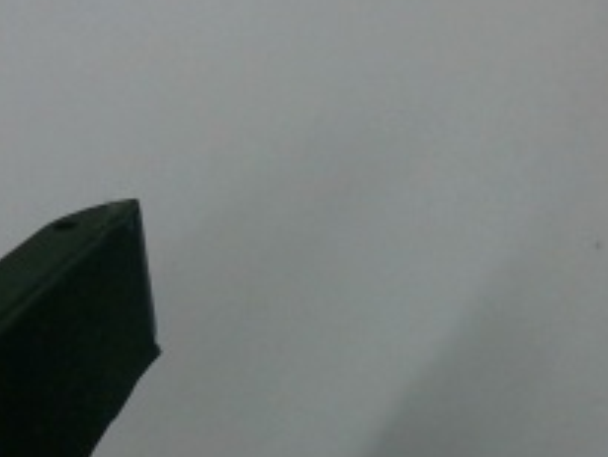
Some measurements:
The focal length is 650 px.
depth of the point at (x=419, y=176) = 20 centimetres
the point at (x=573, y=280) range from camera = 17 centimetres
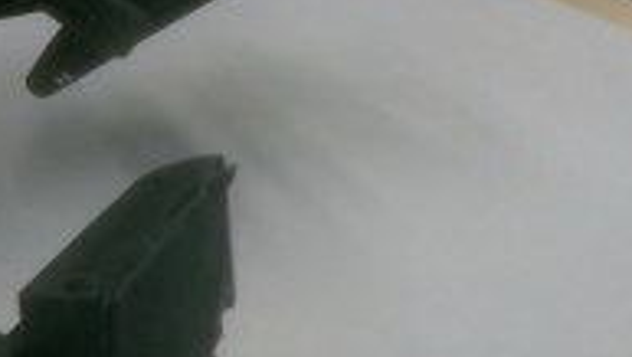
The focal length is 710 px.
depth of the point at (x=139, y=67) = 48 centimetres
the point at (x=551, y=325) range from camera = 27 centimetres
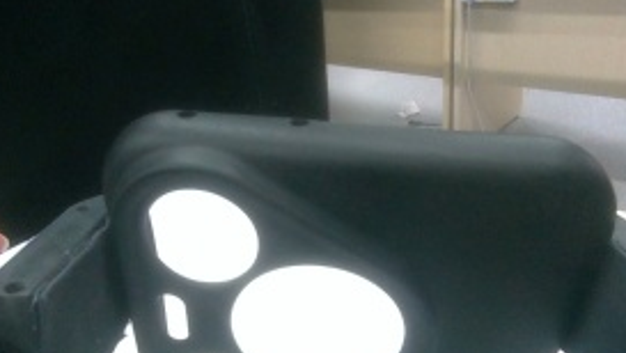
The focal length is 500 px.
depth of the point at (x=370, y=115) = 247 centimetres
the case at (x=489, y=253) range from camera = 8 centimetres
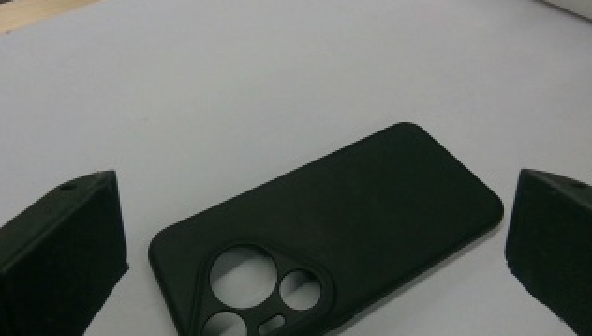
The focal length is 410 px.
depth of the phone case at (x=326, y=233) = 19 centimetres
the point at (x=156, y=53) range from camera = 29 centimetres
